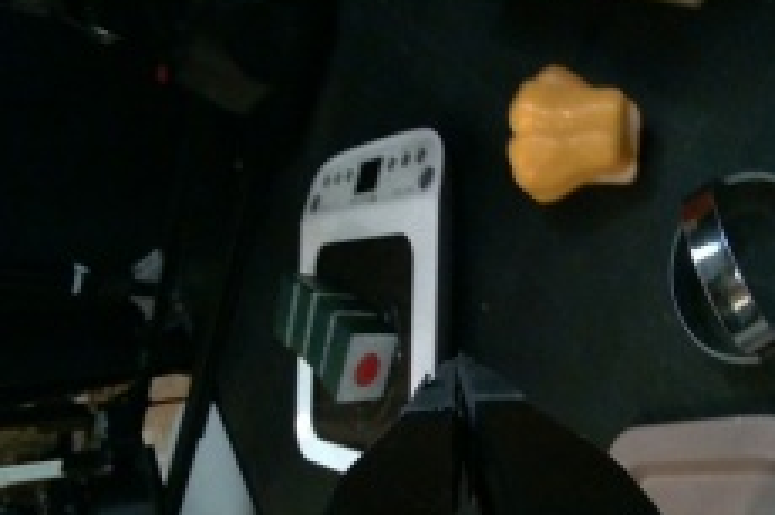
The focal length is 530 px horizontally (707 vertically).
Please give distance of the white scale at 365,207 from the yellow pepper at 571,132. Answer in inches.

6.9

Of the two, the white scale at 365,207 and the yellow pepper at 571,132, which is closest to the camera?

yellow pepper

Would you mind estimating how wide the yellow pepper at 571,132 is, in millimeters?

61

